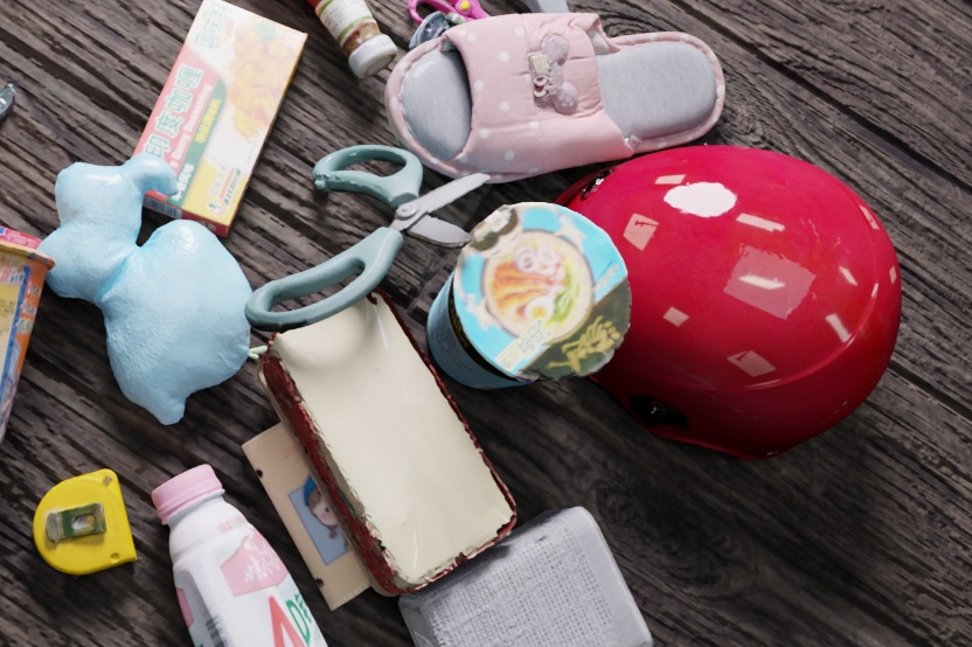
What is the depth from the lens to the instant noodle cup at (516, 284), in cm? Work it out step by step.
Opposite edges: (431, 304), (631, 304)
Real span parallel to the image plane: about 12.7 cm
Apparent span = 631 - 431 = 200 px
Focal length: about 1070 px
Distance = focal length * real span / apparent span = 1070 * 12.7 / 200 = 67.9 cm
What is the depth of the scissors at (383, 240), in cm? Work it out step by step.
Opposite edges: (245, 311), (490, 178)
Real span parallel to the image plane: about 17.4 cm
Apparent span = sqrt((490 - 245)^2 + (311 - 178)^2) = 279 px
Distance = focal length * real span / apparent span = 1070 * 17.4 / 279 = 66.7 cm
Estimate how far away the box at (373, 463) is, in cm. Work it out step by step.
Opposite edges: (318, 321), (456, 568)
Real span parallel to the image plane: about 16.7 cm
Apparent span = sqrt((456 - 318)^2 + (568 - 321)^2) = 283 px
Distance = focal length * real span / apparent span = 1070 * 16.7 / 283 = 63.1 cm
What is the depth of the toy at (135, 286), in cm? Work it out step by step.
Opposite edges: (70, 165), (220, 384)
Real span parallel to the image plane: about 16.7 cm
Apparent span = sqrt((220 - 70)^2 + (384 - 165)^2) = 265 px
Distance = focal length * real span / apparent span = 1070 * 16.7 / 265 = 67.4 cm
